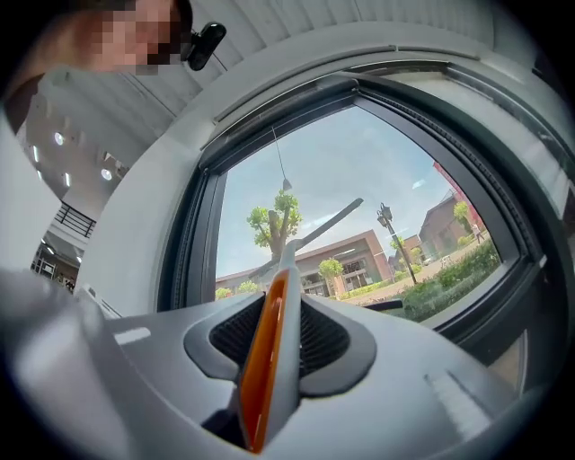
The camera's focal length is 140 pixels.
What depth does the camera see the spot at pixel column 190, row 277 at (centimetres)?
35.8 cm

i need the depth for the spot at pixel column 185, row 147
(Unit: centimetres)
58.3 cm

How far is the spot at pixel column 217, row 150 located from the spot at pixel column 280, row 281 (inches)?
26.8 in

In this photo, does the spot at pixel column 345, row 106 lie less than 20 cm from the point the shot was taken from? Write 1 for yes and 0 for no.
0

